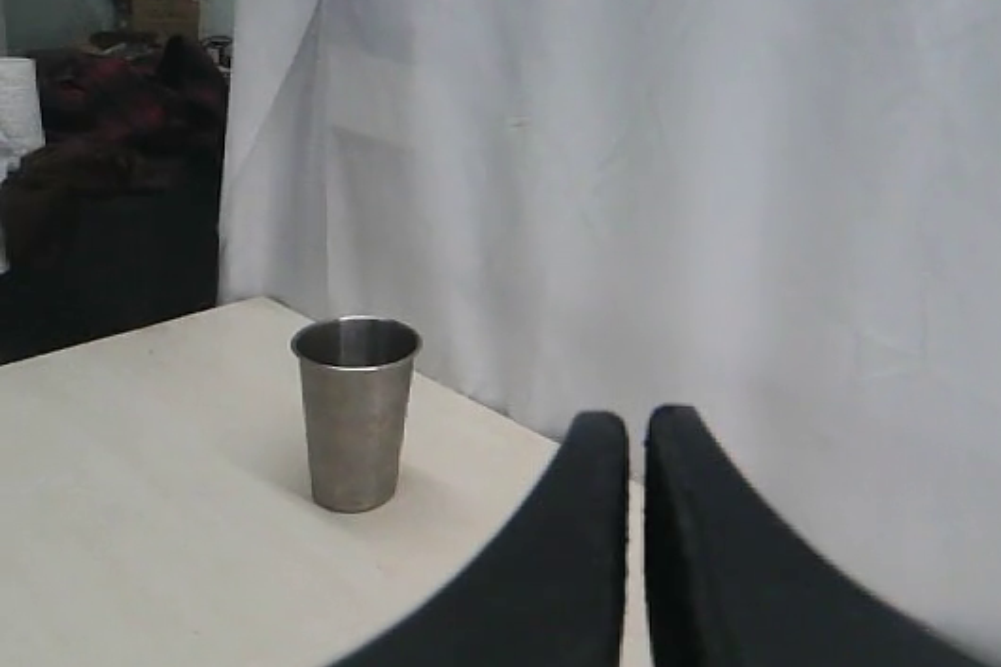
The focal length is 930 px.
Test: the cup at pixel column 354, row 358 width greater than 0.09 m?
no

